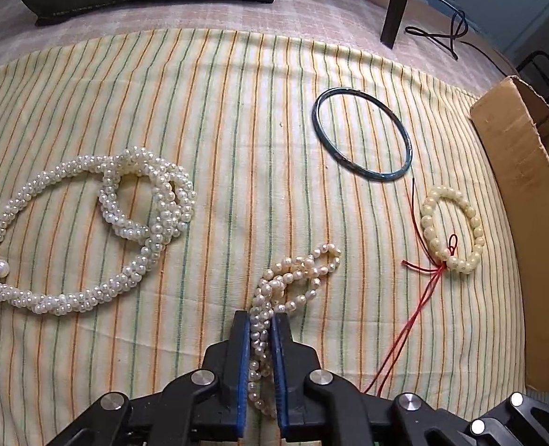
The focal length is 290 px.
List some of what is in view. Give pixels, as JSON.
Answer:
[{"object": "big twisted pearl necklace", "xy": [85, 233]}, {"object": "small pearl string", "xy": [292, 280]}, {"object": "dark bangle", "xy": [363, 134]}, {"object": "cream bead bracelet", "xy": [453, 228]}]

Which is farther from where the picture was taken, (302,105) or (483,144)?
(483,144)

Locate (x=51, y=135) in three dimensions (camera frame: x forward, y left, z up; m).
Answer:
(0.121, 0.122, 0.052)

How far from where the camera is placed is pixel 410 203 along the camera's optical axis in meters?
0.159

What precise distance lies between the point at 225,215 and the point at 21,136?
0.133 metres

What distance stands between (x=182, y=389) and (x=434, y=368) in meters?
0.133

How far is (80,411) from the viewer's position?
83mm

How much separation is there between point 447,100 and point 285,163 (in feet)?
0.636

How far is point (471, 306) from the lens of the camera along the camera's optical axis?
0.147m

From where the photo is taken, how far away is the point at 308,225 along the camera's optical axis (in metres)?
0.137

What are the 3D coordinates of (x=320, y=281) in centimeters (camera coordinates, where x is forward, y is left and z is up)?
(12.9, -2.1, -2.6)

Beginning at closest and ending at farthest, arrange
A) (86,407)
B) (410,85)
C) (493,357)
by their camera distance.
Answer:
(86,407)
(493,357)
(410,85)

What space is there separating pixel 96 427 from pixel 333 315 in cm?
10.5

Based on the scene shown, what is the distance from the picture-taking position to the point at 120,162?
120 mm

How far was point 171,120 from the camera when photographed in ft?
0.460

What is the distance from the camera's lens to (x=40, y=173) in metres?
0.109

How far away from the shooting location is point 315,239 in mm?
136

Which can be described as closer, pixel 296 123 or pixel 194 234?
pixel 194 234
